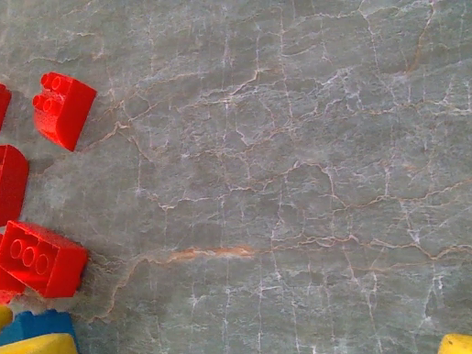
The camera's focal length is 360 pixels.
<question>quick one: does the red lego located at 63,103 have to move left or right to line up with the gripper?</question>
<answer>right</answer>
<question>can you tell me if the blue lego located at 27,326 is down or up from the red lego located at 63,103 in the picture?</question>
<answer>down</answer>
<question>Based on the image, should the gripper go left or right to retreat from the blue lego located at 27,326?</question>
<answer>right</answer>
